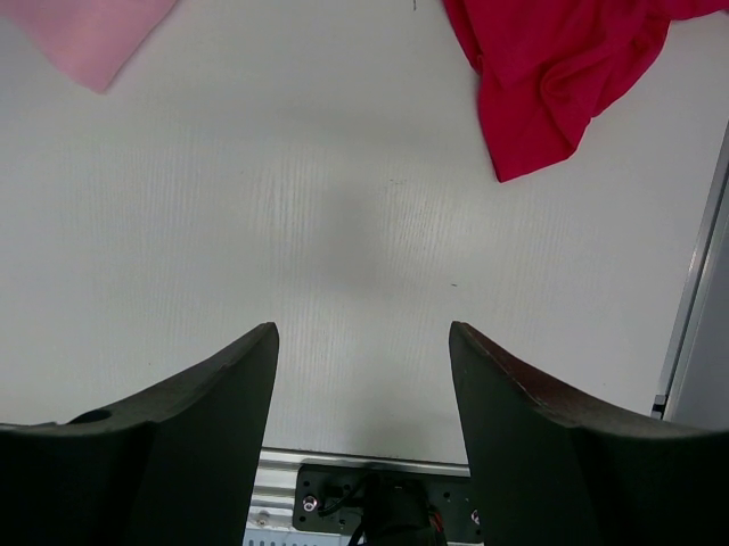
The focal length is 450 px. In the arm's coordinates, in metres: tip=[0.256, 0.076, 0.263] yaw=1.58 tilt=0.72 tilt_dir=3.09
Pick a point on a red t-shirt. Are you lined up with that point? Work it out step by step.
Red t-shirt: pixel (558, 68)
Going straight down, the gripper lands at: (351, 251)
Offset right in the picture ~ 0.166 m
Offset up in the picture ~ 0.148 m
Picture right, in the arm's axes = (cos(yaw), sin(yaw)) = (cos(1.58), sin(1.58)) = (-0.009, 1.000)
Picture up, in the arm's axes = (-sin(yaw), cos(yaw)) = (-1.000, -0.009)
Move = offset right * picture right + offset up * picture up = 0.166 * (-0.009, 1.000) + 0.148 * (-1.000, -0.009) = (-0.149, 0.165) m
New position = tip + move = (0.256, 0.076) + (-0.149, 0.165) = (0.107, 0.241) m
Distance to move = sqrt((-0.149)**2 + 0.165**2) = 0.222 m
Lined up (within 0.02 m)? 0.222 >= 0.02, so no
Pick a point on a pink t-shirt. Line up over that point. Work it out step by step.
Pink t-shirt: pixel (92, 34)
Going straight down, the gripper lands at: (351, 251)
Offset right in the picture ~ -0.200 m
Offset up in the picture ~ 0.175 m
Picture right, in the arm's axes = (cos(yaw), sin(yaw)) = (cos(1.58), sin(1.58)) = (-0.009, 1.000)
Picture up, in the arm's axes = (-sin(yaw), cos(yaw)) = (-1.000, -0.009)
Move = offset right * picture right + offset up * picture up = -0.200 * (-0.009, 1.000) + 0.175 * (-1.000, -0.009) = (-0.173, -0.202) m
New position = tip + move = (0.256, 0.076) + (-0.173, -0.202) = (0.083, -0.126) m
Distance to move = sqrt((-0.173)**2 + (-0.202)**2) = 0.266 m
Lined up to begin with (within 0.02 m)? 0.266 >= 0.02, so no
